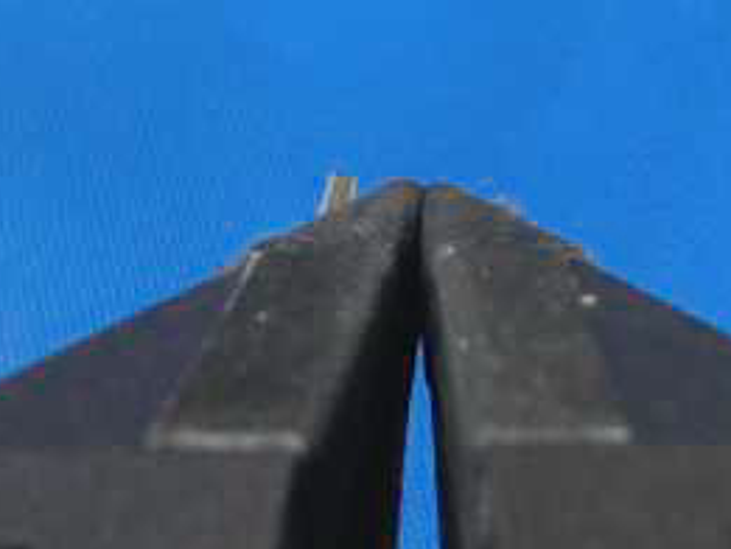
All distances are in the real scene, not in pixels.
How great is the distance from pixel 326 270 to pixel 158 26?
0.606ft

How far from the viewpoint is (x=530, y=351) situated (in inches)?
3.96

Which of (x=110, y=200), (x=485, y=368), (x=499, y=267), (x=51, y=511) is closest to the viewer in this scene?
(x=51, y=511)

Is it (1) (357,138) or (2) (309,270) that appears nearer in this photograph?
(2) (309,270)

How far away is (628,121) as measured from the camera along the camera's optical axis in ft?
1.01

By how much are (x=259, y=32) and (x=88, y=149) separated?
3.8 centimetres

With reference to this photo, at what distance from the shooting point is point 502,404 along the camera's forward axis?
91 millimetres

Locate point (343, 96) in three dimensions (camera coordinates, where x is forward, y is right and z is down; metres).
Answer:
(0.298, -0.004, -0.029)

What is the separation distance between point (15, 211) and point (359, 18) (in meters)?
0.07

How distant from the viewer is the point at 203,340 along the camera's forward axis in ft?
0.34

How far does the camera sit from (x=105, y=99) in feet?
0.95

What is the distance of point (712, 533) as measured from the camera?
0.249ft

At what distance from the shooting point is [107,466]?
0.08 metres

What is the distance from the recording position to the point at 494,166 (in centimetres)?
29.7

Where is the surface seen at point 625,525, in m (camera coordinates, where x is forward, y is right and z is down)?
(0.076, 0.011, 0.010)

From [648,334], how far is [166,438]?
1.24 inches

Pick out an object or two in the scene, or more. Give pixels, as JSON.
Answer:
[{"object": "plug", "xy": [340, 189]}]
